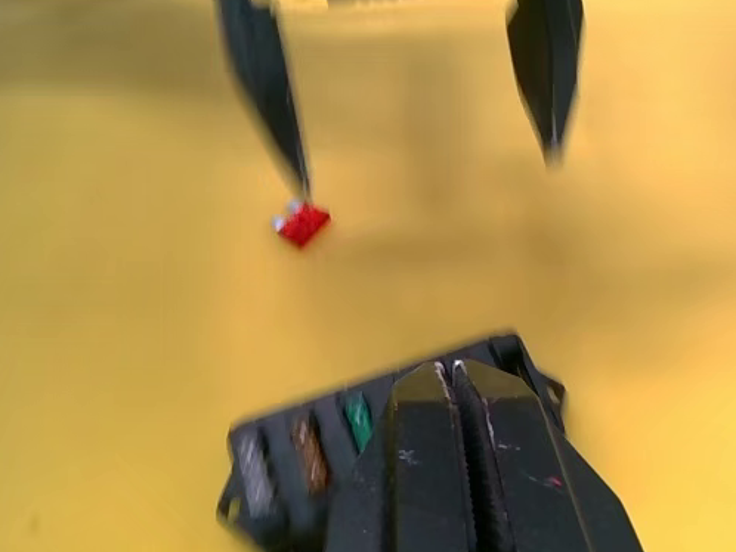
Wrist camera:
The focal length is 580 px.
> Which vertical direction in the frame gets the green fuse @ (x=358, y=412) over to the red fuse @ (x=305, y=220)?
Up
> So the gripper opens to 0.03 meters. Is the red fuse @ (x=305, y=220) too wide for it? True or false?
False
